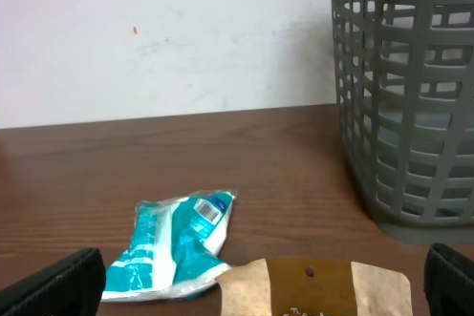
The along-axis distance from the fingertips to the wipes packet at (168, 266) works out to 121mm.
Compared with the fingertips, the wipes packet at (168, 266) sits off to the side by 68mm to the left.
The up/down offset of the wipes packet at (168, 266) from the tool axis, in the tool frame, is 124mm down.
